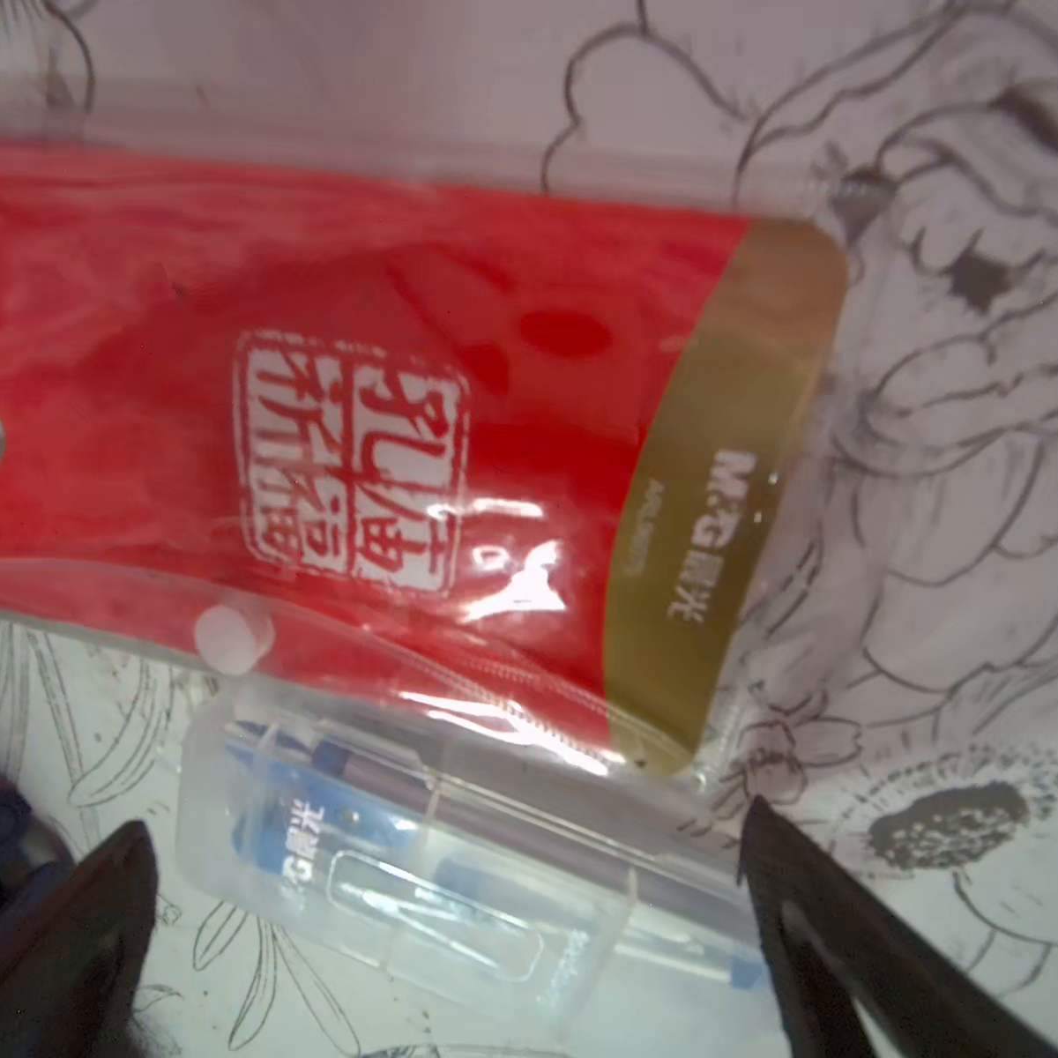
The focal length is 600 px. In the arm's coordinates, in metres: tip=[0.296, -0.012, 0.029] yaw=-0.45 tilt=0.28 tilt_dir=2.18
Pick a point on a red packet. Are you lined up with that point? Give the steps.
Red packet: at (205, 384)
Where the gripper would land: (469, 759)
Error right in the image ≈ -0.041 m
Error up in the image ≈ 0.066 m
Image right, in the arm's axes = (cos(yaw), sin(yaw)) = (cos(-0.45), sin(-0.45)) = (0.900, -0.435)
Image up, in the arm's axes = (-sin(yaw), cos(yaw)) = (0.435, 0.900)
Move = error right * image right + error up * image up = -0.041 * (0.900, -0.435) + 0.066 * (0.435, 0.900) = (-0.008, 0.077) m
New position = tip + move = (0.296, -0.012) + (-0.008, 0.077) = (0.288, 0.065) m
Distance to move = sqrt((-0.008)^2 + 0.077^2) = 0.077 m
Lined up (within 0.02 m)? 0.077 >= 0.02, so no
